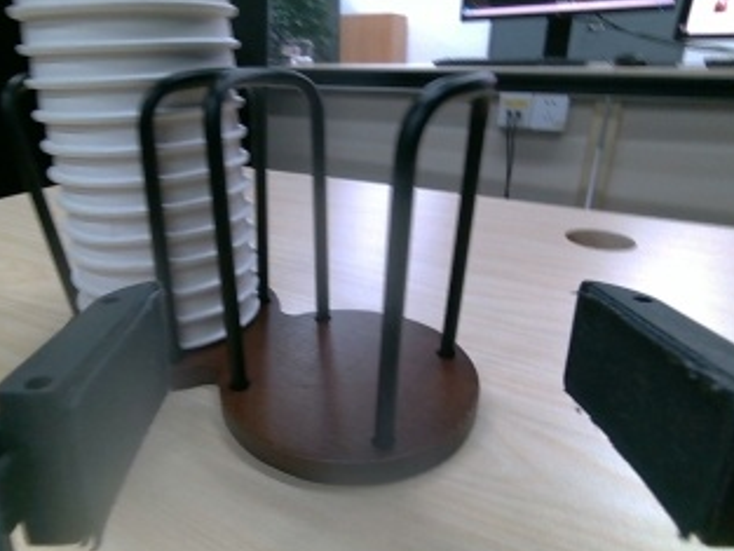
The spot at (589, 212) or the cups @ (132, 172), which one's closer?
the cups @ (132, 172)
